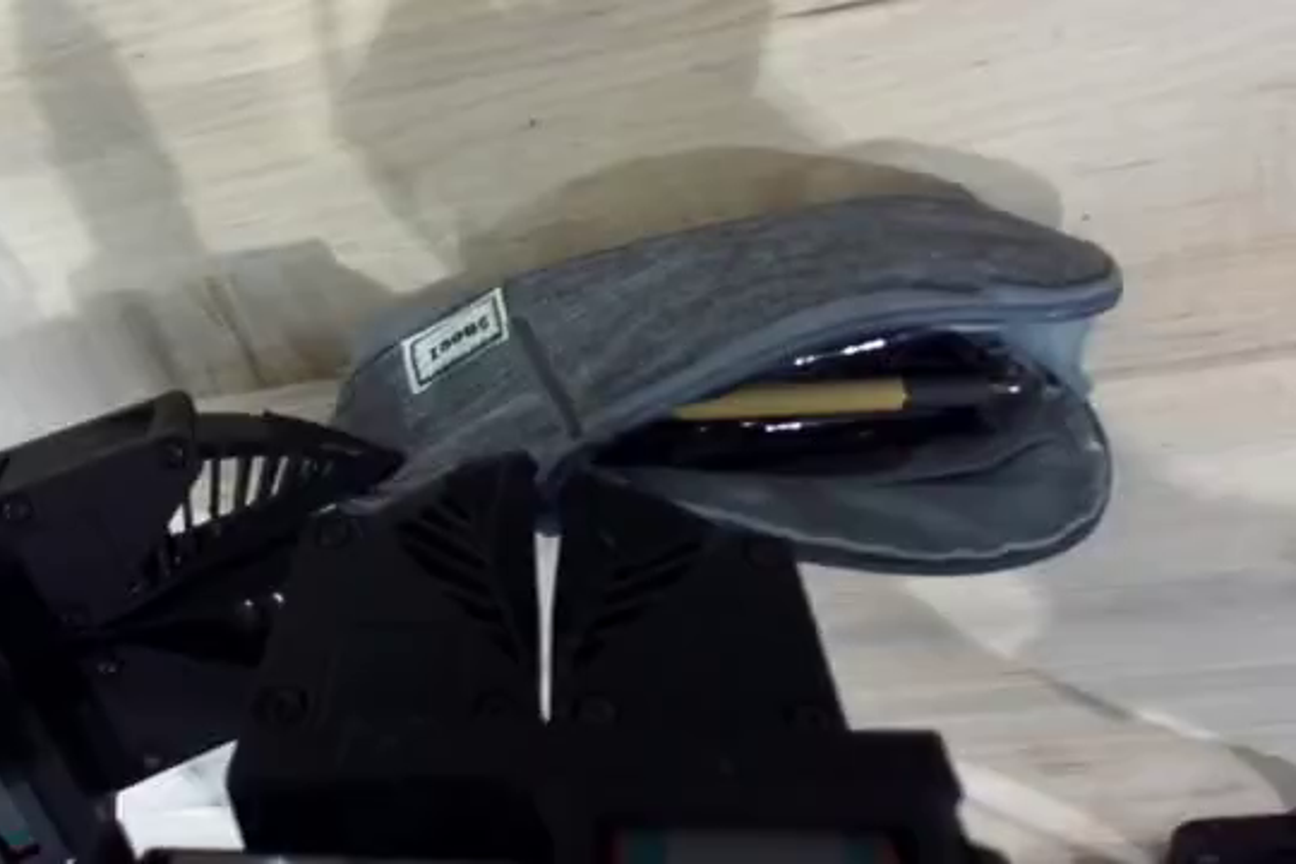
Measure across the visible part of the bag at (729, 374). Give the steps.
True span ≈ 22.0 cm
Edges: (359, 356), (1083, 392)
Apparent span = √((1083 - 359)² + (392 - 356)²) = 725 px
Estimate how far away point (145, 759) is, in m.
0.22
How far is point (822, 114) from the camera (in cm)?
26.2
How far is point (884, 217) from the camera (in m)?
0.23
